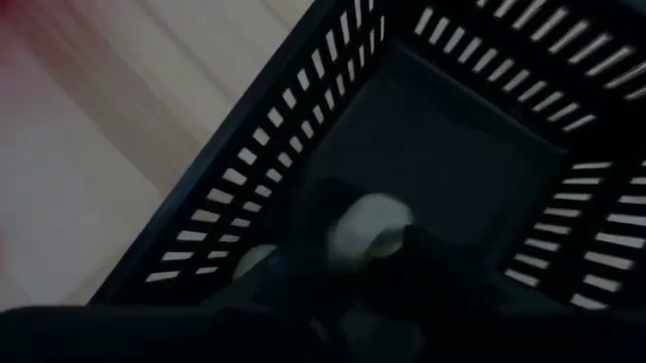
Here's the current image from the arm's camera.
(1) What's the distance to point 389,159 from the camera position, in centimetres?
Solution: Approximately 13.6 cm.
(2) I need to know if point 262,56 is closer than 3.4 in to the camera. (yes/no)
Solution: No.
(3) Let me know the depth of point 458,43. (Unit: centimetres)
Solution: Approximately 12.5 cm.
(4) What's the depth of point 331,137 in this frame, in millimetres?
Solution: Approximately 136 mm.
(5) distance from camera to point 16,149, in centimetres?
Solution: Approximately 14.1 cm.
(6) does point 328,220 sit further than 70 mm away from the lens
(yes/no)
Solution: Yes.
